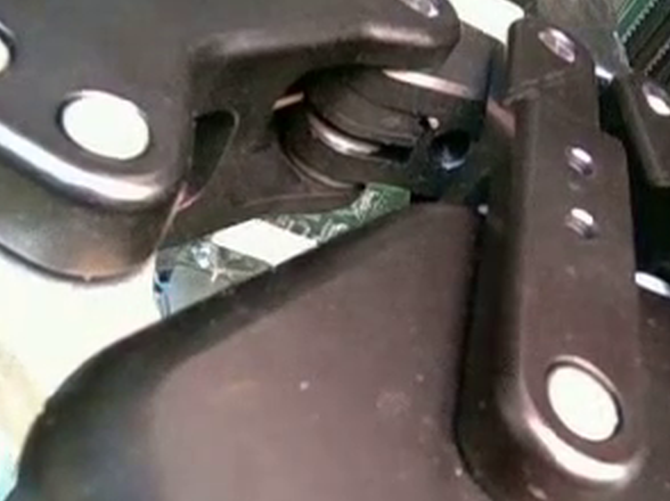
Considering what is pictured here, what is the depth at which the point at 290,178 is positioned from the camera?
107mm

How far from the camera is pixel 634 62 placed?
20.8cm

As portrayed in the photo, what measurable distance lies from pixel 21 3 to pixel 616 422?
58mm

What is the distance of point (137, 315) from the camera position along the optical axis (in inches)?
2.93

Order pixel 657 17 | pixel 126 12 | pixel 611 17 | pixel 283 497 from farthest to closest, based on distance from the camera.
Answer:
pixel 657 17 > pixel 611 17 > pixel 126 12 > pixel 283 497

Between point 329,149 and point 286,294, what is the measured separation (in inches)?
1.57

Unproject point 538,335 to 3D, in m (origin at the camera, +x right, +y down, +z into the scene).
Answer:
(0.015, 0.006, 0.064)

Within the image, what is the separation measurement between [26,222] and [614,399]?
4.5 centimetres

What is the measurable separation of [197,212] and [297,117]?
16 millimetres

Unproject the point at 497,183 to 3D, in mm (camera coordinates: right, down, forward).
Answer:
(16, -6, 86)

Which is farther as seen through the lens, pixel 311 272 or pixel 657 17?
pixel 657 17

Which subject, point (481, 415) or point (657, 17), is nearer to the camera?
point (481, 415)

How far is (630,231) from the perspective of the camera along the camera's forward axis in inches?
3.22

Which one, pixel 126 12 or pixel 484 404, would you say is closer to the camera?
pixel 484 404

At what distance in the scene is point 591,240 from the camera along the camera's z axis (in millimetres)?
78

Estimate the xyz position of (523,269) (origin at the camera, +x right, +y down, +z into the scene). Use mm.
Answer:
(15, 2, 70)

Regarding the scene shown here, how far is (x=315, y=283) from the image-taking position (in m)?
0.070

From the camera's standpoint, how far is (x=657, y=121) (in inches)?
4.21

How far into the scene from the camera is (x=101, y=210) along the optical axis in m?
0.068

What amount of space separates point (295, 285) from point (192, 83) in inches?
0.95

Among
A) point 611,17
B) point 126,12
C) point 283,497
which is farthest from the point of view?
point 611,17

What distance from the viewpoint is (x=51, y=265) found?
0.073 m
